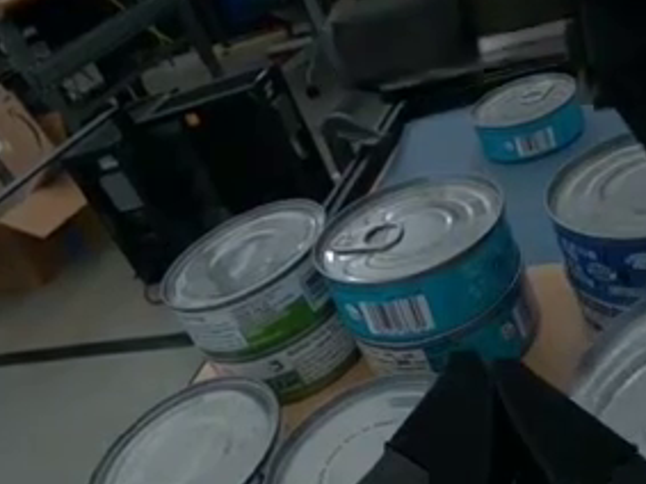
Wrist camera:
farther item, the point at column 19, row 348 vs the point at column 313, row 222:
The point at column 19, row 348.
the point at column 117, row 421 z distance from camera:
209 cm.
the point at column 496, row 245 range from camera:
30 cm.
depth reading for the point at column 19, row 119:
341 cm.
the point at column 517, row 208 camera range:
50 cm.
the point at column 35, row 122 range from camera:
346 cm.
